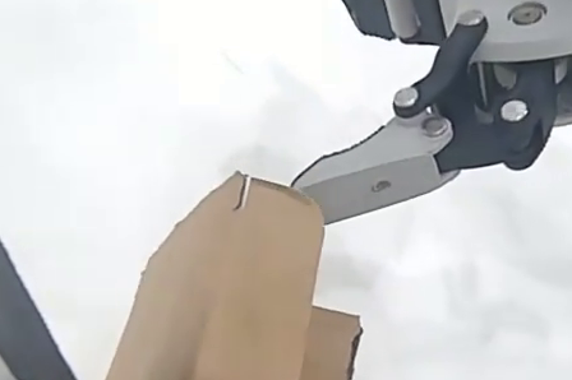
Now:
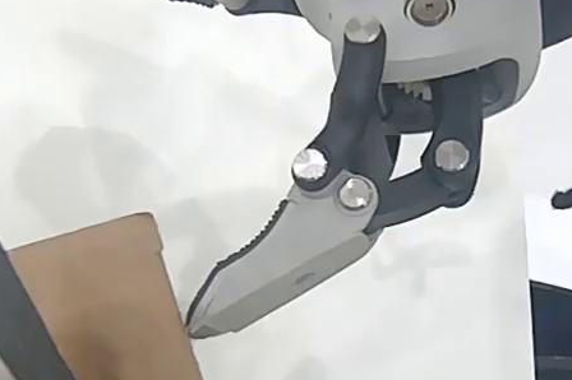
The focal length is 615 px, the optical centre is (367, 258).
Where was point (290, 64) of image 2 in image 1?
hidden
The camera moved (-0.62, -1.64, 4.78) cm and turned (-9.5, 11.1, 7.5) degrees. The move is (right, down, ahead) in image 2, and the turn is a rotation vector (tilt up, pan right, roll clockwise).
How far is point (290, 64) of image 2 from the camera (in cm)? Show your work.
Same point in image 1: hidden, so can't triangulate
Depth by eye ~ 31.5 cm
